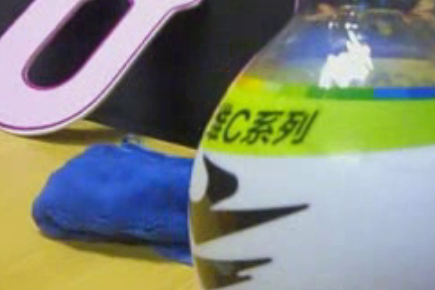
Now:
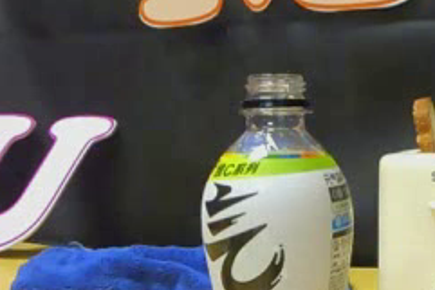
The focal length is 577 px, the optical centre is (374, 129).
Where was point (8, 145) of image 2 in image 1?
[78, 5]
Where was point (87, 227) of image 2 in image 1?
[155, 108]
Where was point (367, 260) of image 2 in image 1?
out of view
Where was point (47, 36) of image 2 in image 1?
out of view
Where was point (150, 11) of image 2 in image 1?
out of view
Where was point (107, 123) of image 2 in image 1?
out of view
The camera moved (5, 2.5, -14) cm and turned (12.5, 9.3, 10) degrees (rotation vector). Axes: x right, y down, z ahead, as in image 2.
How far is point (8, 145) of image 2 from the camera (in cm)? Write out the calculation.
Same point in image 1: (78, 5)
Lens distortion: too large to triangulate
Depth by eye ≈ 79.3 cm
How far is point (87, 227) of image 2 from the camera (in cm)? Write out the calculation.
Same point in image 1: (155, 108)
Lens distortion: too large to triangulate
Depth by eye ≈ 80.3 cm
